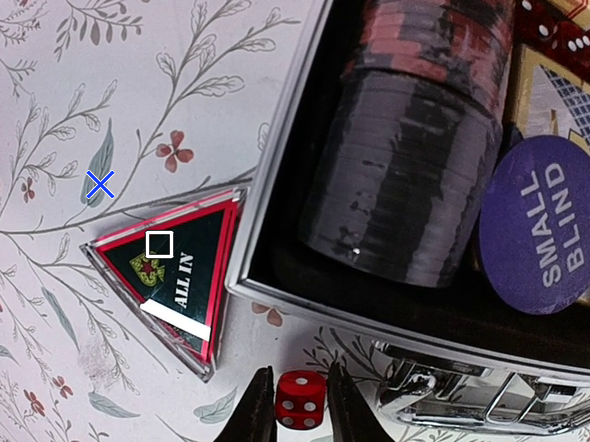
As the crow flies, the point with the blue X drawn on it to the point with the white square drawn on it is 38 millimeters.
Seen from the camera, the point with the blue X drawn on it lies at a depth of 106 millimeters.
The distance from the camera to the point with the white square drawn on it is 99 millimeters.
